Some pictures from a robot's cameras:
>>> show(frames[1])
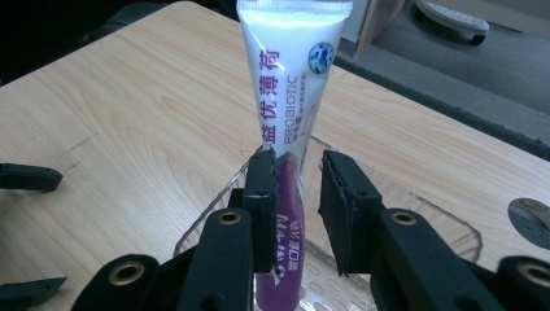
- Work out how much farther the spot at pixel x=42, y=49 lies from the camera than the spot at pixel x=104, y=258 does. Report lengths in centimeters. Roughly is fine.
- 98 cm.
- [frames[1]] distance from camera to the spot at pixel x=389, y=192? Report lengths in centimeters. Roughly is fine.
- 14 cm.
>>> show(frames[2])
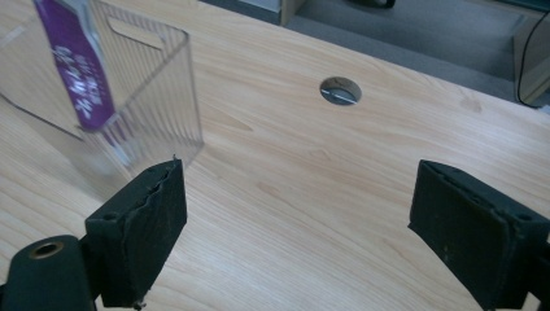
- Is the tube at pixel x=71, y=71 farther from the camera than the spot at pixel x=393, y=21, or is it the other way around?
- The spot at pixel x=393, y=21.
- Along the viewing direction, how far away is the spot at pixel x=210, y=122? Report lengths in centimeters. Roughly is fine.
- 29 cm.
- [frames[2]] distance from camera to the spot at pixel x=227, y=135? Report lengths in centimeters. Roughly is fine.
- 29 cm.
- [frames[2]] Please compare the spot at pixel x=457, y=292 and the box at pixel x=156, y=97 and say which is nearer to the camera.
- The box at pixel x=156, y=97.
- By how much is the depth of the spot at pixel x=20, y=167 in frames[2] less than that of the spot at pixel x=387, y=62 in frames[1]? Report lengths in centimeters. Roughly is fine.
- 111 cm.
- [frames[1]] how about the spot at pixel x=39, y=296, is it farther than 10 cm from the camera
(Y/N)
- Y.
